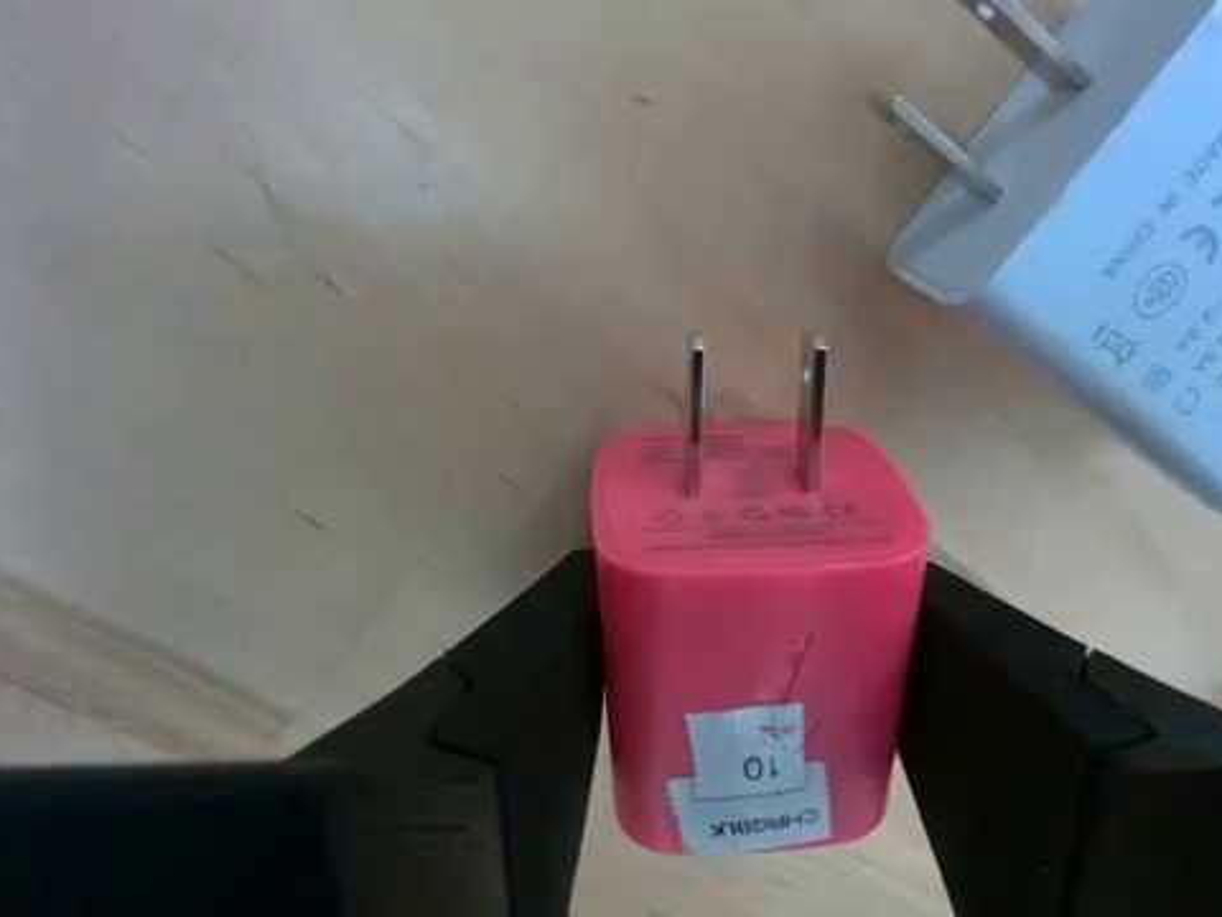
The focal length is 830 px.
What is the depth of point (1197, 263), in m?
0.081
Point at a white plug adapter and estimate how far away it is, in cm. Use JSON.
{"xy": [1192, 243], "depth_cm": 8.0}
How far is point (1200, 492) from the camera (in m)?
0.096
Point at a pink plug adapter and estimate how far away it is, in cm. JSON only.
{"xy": [757, 648], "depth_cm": 8.1}
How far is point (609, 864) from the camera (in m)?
0.136
